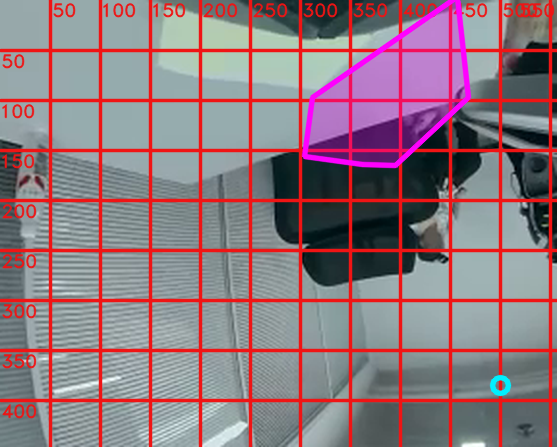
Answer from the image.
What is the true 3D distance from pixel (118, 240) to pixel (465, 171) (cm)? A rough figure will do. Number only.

227

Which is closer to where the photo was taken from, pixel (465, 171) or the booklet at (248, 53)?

booklet at (248, 53)

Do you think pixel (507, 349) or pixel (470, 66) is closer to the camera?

pixel (470, 66)

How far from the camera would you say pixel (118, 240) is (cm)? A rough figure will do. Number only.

124

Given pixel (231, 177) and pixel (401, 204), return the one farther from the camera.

pixel (231, 177)

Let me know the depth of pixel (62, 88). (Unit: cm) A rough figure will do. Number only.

42

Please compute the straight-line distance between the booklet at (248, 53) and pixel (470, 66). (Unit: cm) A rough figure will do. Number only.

43

